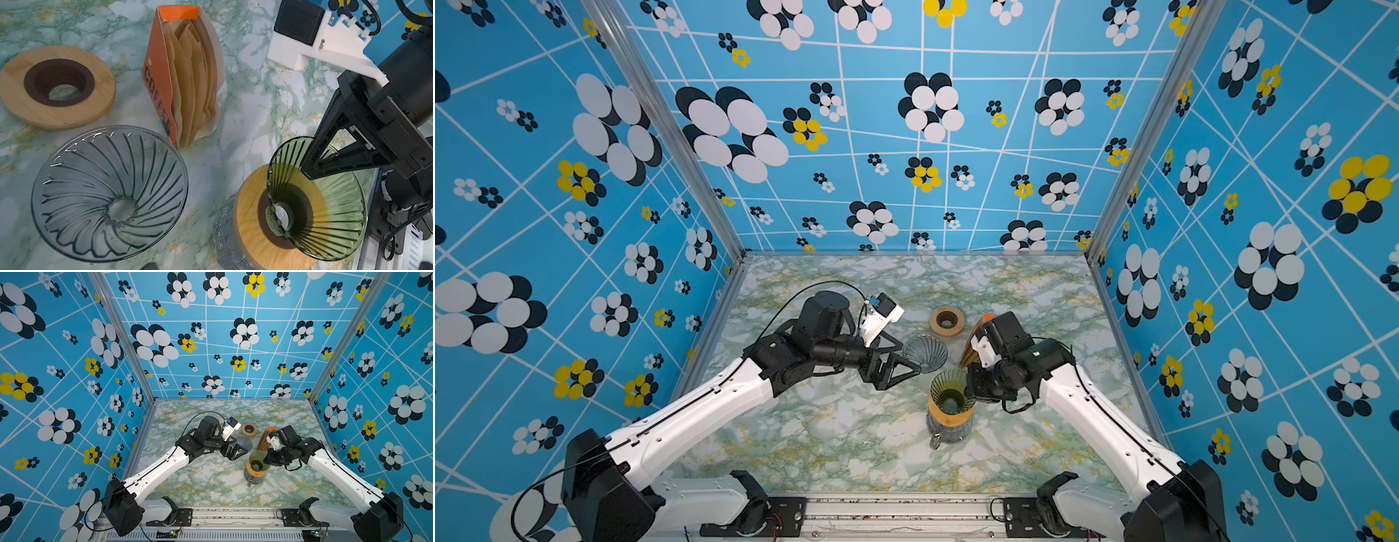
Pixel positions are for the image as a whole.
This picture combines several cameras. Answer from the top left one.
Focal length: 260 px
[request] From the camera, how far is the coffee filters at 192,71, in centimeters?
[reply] Its depth is about 32.7 centimeters.
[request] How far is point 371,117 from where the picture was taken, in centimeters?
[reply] 17.0 centimeters, roughly.
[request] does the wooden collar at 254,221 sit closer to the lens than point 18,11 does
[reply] Yes
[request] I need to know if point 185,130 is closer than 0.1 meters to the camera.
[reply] No
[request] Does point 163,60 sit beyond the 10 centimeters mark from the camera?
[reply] Yes
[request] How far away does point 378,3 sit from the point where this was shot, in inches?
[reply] 19.9 inches or so.
